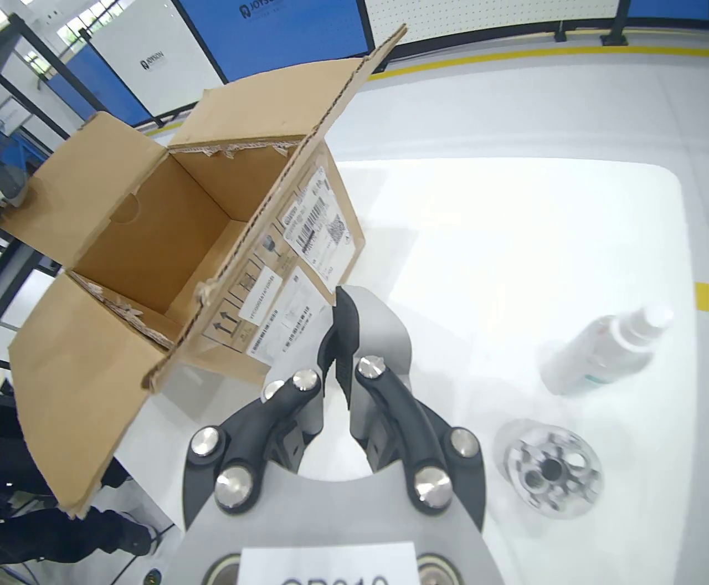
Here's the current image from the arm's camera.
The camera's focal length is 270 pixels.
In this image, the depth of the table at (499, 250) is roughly 0.30 m.
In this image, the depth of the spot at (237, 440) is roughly 0.07 m.
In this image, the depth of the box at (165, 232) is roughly 0.42 m.
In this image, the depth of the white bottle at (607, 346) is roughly 0.14 m.
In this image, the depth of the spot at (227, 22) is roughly 1.95 m.
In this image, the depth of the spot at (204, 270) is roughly 0.47 m.
